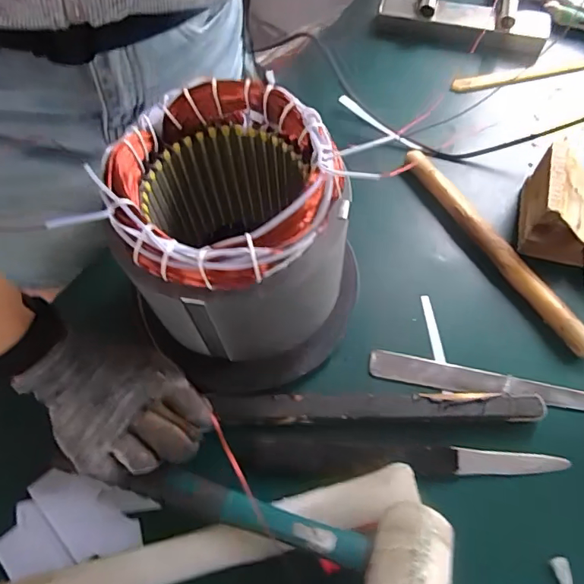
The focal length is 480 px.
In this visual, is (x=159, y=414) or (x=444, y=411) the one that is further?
(x=444, y=411)

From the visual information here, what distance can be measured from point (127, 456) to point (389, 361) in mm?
213

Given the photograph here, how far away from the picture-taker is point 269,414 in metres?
0.38

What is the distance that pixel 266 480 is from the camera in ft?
1.17

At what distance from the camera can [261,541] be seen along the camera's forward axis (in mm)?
333

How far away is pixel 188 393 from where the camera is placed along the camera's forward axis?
0.35 m

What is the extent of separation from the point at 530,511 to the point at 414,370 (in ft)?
0.44

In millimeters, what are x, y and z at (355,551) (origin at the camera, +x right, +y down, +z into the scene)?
(40, 165, 306)

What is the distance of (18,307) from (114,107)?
0.569 ft

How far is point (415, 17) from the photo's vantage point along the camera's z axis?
55.3cm

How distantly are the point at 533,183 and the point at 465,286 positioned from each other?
11.7cm

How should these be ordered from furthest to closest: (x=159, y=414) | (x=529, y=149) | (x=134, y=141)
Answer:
(x=529, y=149)
(x=159, y=414)
(x=134, y=141)

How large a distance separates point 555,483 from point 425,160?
0.31m

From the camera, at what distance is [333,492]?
13.74 inches

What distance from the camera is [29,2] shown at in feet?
0.82

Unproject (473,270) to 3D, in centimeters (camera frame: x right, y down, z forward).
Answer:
(17.0, -2.0, 44.3)

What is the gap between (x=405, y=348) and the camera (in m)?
0.41

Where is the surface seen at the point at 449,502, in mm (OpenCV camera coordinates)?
(128, 169, 386)

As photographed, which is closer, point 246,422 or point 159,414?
point 159,414

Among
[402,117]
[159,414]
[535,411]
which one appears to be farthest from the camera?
[402,117]

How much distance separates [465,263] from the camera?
446mm

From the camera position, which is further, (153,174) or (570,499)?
(570,499)

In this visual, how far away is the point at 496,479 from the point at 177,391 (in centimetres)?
26.2
